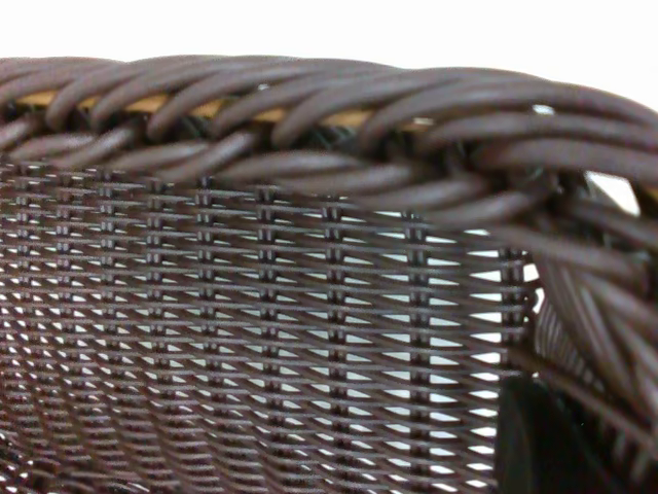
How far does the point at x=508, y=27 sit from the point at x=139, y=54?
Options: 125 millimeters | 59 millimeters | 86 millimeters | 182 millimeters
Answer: 182 millimeters
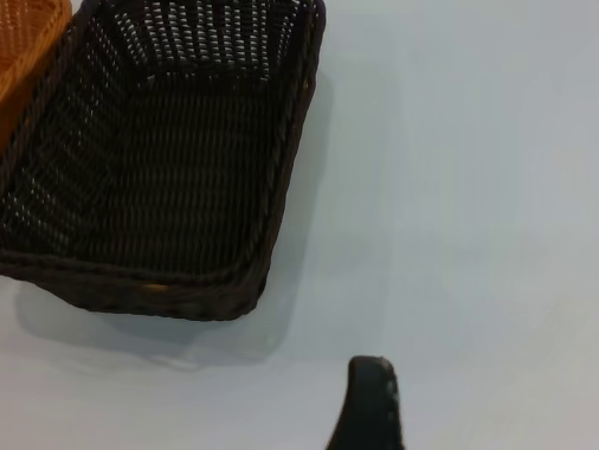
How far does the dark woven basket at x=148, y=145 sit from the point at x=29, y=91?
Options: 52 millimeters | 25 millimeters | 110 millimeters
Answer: 110 millimeters
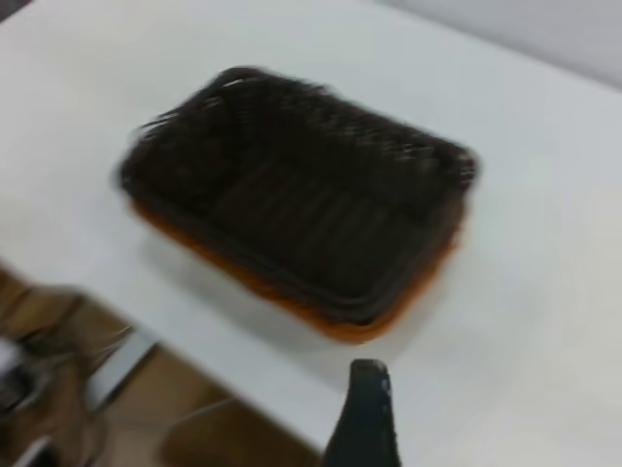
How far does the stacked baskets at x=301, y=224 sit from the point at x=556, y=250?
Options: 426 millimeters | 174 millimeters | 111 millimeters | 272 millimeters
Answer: 272 millimeters
